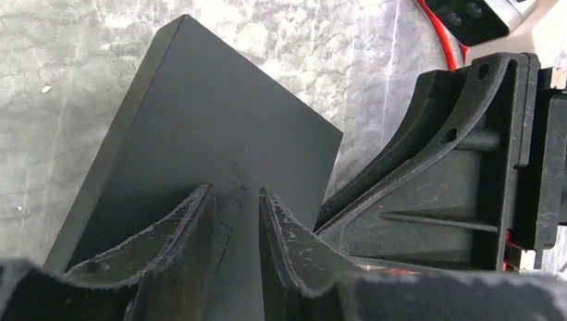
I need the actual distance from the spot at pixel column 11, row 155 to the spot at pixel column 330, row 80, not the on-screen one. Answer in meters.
Around 0.167 meters.
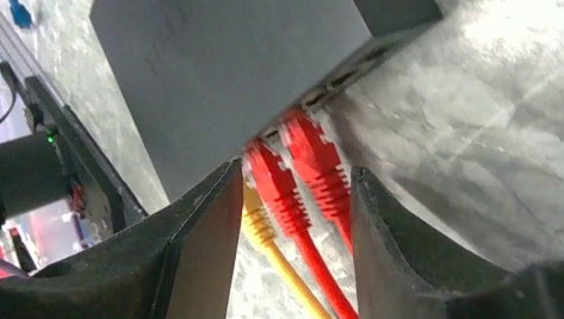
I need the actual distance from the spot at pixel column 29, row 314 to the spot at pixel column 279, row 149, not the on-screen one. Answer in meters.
Around 0.139 meters.
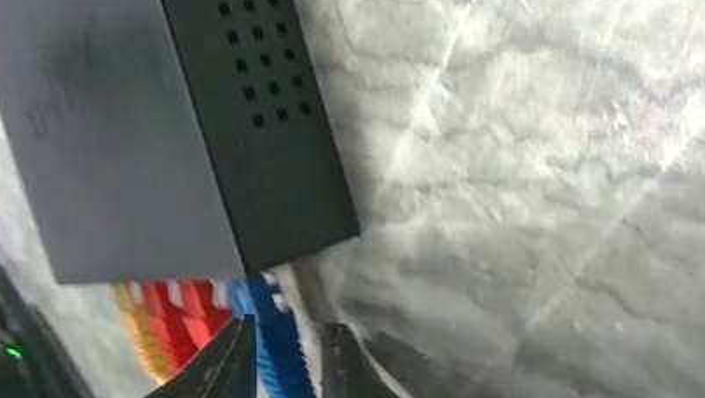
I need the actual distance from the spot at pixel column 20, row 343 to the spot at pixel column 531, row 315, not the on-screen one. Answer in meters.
Around 0.425 meters.
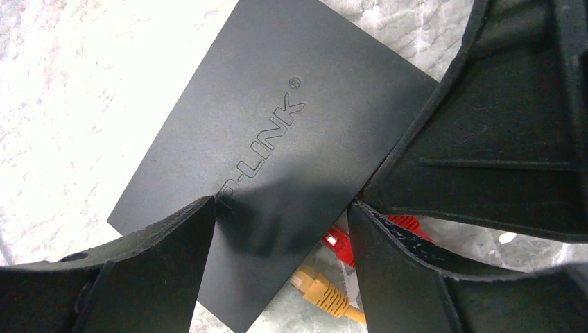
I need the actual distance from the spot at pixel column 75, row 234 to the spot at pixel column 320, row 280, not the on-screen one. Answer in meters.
Around 0.173 meters.
